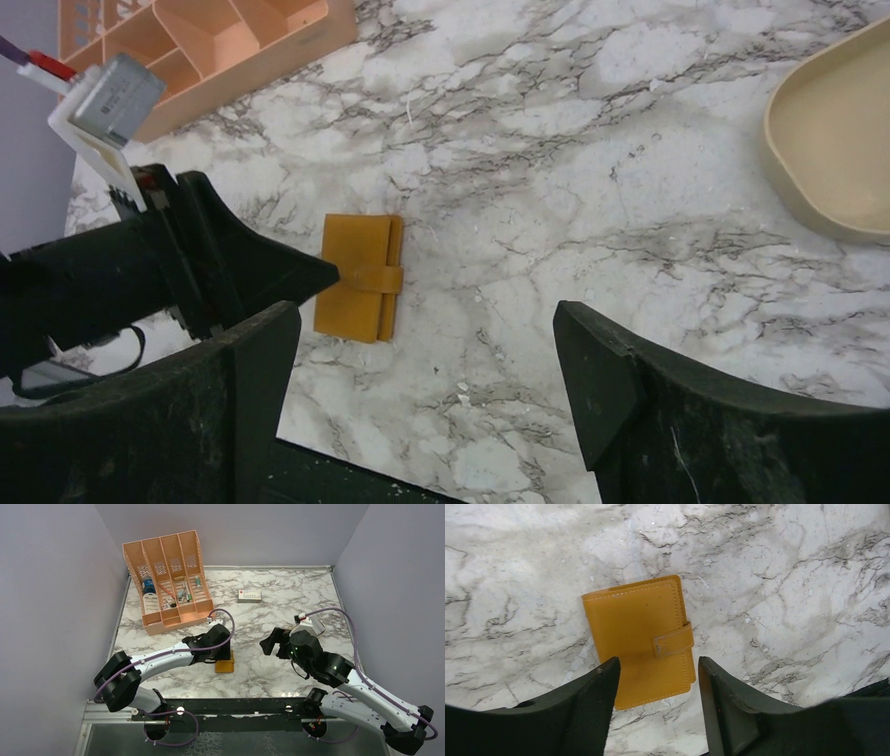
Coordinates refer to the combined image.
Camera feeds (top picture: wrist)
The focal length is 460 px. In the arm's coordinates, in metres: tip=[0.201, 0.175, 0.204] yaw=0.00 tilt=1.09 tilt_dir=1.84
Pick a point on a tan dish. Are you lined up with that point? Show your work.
Tan dish: pixel (829, 136)
Where the gripper would land, going straight down: (560, 317)
Gap right in the picture ≈ 0.161 m
Gap up in the picture ≈ 0.101 m
Picture right, in the arm's axes = (cos(yaw), sin(yaw)) = (cos(0.00), sin(0.00)) = (1.000, 0.000)
Picture up, in the arm's axes = (-sin(yaw), cos(yaw)) = (0.000, 1.000)
Move = gap right × picture right + gap up × picture up = 0.161 × (1.000, 0.000) + 0.101 × (0.000, 1.000) = (0.161, 0.101) m
Target = tip + move = (0.201, 0.175) + (0.161, 0.101) = (0.362, 0.276) m
Distance to move = √(0.161² + 0.101²) = 0.190 m
Lined up (within 0.02 m)? 0.190 ≥ 0.02, so no
